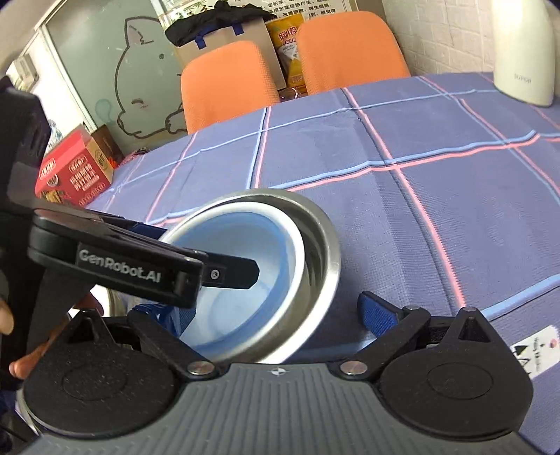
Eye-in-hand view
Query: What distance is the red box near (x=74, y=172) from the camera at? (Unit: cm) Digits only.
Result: 42.3
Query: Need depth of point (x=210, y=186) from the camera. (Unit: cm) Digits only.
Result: 31.6
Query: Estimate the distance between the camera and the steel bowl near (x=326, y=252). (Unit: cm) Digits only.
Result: 12.2
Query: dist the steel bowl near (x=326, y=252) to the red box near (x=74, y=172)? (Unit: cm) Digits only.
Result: 56.7
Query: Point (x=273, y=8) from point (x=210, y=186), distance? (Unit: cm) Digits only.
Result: 120.5
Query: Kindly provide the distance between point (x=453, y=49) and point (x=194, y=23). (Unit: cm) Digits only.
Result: 105.4
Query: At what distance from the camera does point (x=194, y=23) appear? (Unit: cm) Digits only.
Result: 86.5
